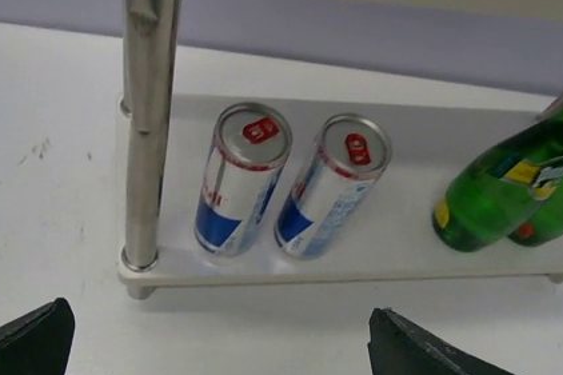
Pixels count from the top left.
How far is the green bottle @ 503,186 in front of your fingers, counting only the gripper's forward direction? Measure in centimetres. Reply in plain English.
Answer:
The remaining forward travel before the fingers are even with the green bottle @ 503,186 is 22.4cm.
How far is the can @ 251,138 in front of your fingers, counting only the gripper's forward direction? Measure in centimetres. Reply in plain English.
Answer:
The remaining forward travel before the fingers are even with the can @ 251,138 is 18.9cm.
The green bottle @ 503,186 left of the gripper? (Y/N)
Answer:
N
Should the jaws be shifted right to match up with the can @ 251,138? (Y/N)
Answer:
Y
